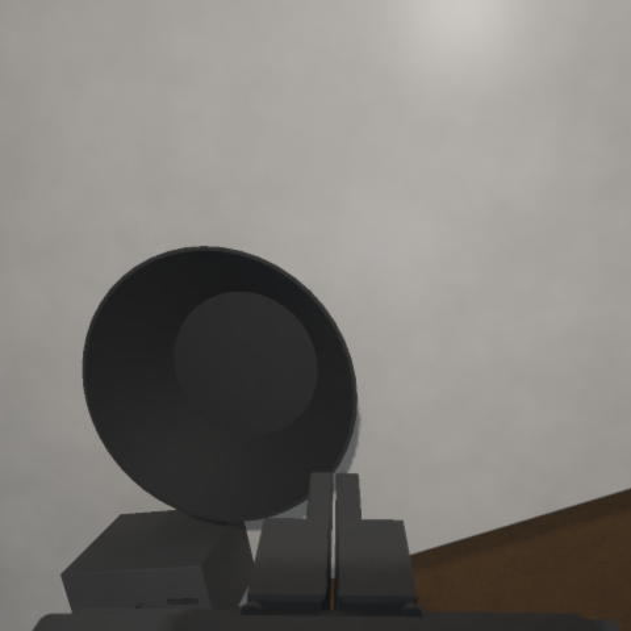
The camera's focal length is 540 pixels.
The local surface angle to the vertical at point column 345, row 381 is 31°.
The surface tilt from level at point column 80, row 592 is 0°.
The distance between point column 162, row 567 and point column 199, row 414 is 0.10 metres.
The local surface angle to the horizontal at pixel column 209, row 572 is 89°.
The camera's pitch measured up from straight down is 17°.
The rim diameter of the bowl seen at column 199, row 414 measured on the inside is 0.17 metres.
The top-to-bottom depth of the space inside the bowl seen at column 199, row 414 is 0.05 metres.
